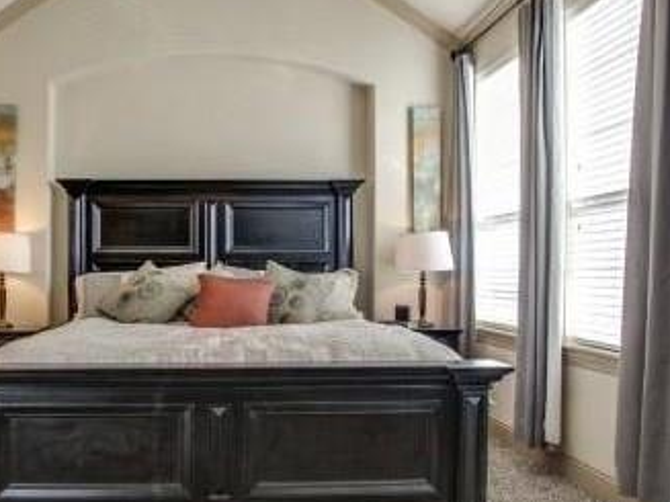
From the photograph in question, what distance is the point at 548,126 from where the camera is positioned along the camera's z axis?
361cm

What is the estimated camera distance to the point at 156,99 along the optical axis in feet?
15.4

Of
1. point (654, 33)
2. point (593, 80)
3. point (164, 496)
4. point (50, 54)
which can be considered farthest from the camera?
point (50, 54)

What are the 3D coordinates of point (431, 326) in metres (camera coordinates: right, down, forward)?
(0.63, 0.53, 4.50)

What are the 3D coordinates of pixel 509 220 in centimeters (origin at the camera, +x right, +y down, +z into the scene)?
(108, -19, 435)

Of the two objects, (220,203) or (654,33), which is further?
(220,203)

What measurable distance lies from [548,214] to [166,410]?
2252 mm

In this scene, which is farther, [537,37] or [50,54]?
[50,54]

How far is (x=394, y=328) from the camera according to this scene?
3136 mm

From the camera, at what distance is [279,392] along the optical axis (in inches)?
95.8

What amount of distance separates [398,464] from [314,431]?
1.16 feet

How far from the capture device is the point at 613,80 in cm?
333

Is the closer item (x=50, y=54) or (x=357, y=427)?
(x=357, y=427)

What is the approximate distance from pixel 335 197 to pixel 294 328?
6.26ft

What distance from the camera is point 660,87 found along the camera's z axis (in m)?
2.71

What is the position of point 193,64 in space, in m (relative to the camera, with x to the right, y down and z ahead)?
(-1.08, -1.42, 4.74)

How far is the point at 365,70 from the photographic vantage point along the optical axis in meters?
4.87

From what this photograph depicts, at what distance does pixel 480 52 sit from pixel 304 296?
7.16 ft

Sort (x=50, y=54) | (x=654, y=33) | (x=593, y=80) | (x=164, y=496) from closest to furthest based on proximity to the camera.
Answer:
1. (x=164, y=496)
2. (x=654, y=33)
3. (x=593, y=80)
4. (x=50, y=54)

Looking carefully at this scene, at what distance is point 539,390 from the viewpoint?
11.7ft

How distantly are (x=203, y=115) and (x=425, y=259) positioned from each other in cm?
195

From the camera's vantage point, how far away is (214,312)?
11.7ft

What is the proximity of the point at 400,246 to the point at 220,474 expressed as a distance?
8.31ft
